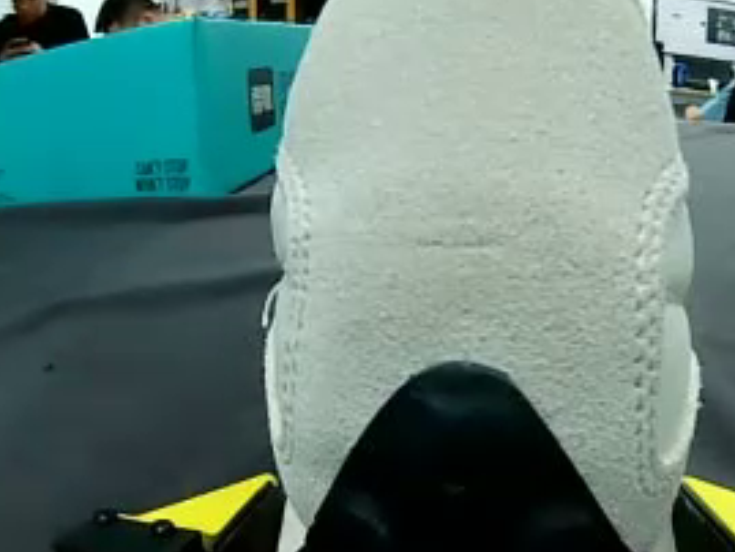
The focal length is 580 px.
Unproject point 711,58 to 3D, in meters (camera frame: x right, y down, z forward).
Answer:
(1.792, -1.187, 2.527)

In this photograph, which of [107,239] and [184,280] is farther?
[107,239]

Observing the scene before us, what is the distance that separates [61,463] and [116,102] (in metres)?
0.332

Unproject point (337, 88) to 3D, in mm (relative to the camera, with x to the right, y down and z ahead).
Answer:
(-4, -23, 71)

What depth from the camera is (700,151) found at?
578mm

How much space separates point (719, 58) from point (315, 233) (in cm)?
328.6

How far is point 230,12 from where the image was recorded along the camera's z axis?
3.212m

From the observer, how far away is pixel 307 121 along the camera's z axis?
0.241 ft

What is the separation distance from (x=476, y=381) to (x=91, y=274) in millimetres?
295

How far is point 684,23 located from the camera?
2510 mm

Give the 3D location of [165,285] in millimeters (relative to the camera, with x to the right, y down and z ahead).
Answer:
(-104, 5, 283)

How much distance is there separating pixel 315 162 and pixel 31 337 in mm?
226

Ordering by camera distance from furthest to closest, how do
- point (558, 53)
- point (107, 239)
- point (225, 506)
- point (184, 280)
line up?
point (107, 239)
point (184, 280)
point (225, 506)
point (558, 53)

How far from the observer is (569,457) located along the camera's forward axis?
64 mm

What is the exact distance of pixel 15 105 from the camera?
1.427 ft

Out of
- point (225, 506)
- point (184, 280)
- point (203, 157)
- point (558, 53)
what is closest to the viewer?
point (558, 53)

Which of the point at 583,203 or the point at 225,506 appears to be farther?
the point at 225,506

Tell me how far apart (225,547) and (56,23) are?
258.1 cm

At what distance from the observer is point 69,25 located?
2.051 metres

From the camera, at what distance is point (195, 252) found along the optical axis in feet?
1.075

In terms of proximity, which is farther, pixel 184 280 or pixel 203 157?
pixel 203 157

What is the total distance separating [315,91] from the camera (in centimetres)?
7.3
